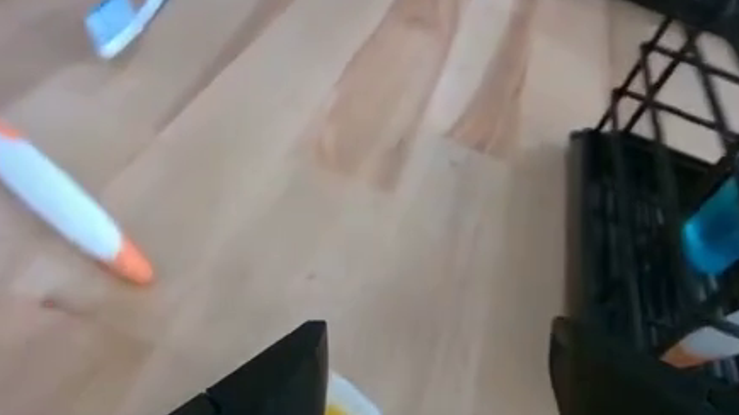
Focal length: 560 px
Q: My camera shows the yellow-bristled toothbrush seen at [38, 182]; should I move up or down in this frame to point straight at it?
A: Up
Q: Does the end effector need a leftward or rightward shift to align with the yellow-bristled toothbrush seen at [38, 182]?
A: Left
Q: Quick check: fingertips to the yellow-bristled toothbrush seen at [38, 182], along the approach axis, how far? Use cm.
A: Approx. 6.1 cm
